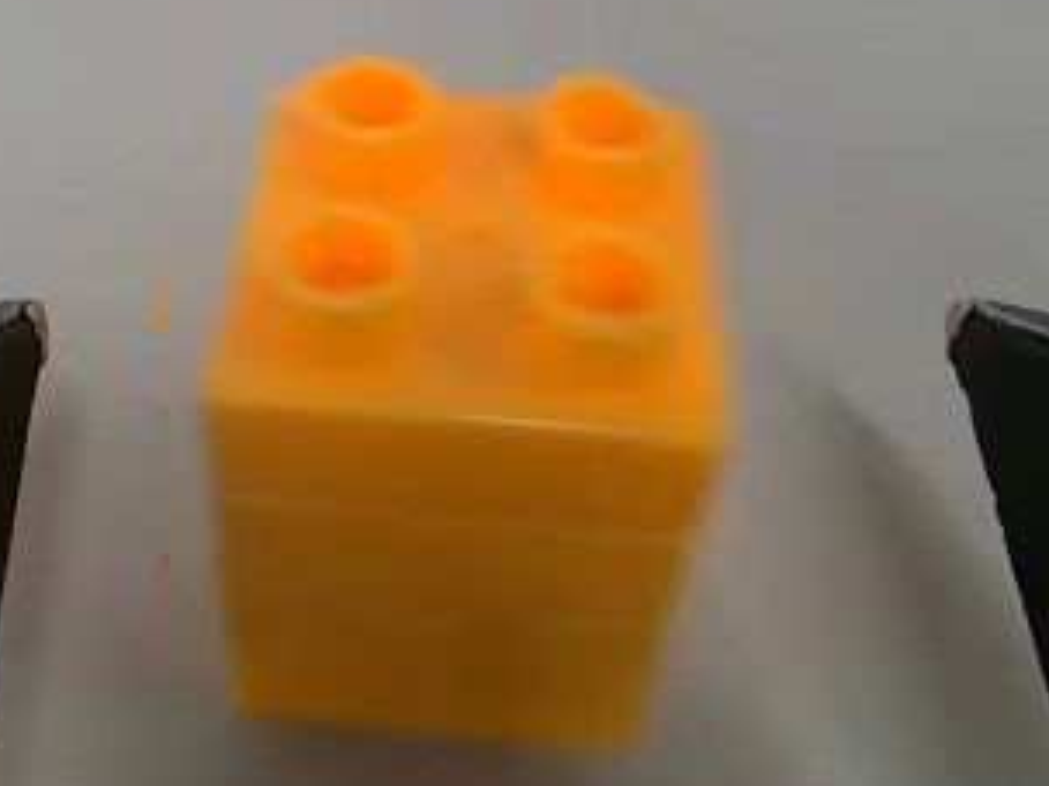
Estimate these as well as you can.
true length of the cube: 48 mm
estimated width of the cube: 31 mm
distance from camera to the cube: 82 mm
